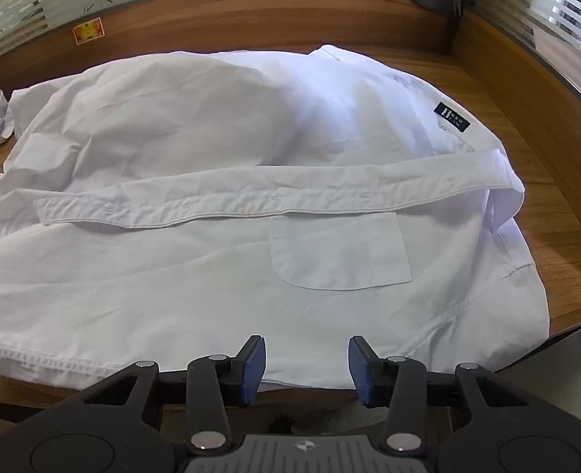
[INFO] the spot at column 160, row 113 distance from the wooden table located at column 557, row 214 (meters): 0.494
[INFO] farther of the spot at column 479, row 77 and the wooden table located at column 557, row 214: spot at column 479, row 77
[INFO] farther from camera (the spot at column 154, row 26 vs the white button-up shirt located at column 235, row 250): spot at column 154, row 26
